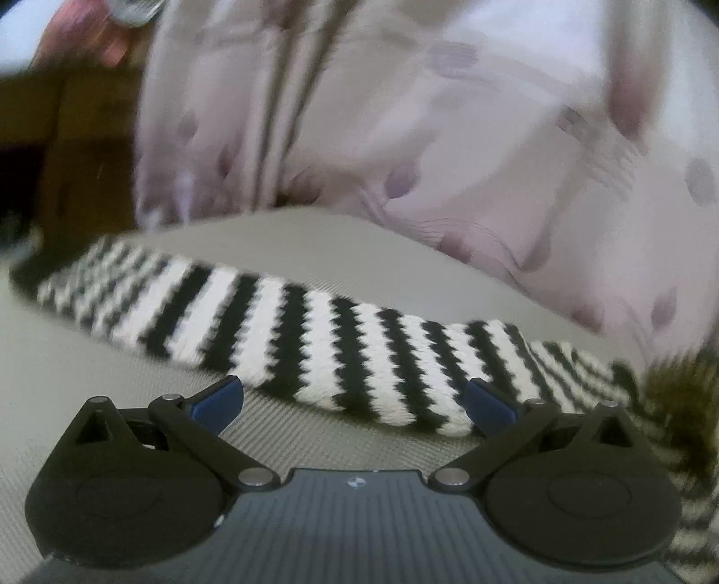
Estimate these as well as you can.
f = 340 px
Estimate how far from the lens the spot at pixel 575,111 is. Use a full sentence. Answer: The spot at pixel 575,111 is at a depth of 34.5 cm.
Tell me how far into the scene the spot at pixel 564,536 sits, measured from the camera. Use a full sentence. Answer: From the lens, the spot at pixel 564,536 is about 3.9 cm away.
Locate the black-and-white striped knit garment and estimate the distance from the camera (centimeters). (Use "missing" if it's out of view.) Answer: 314,332, 21.9 cm
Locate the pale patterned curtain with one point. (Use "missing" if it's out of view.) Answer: 449,134
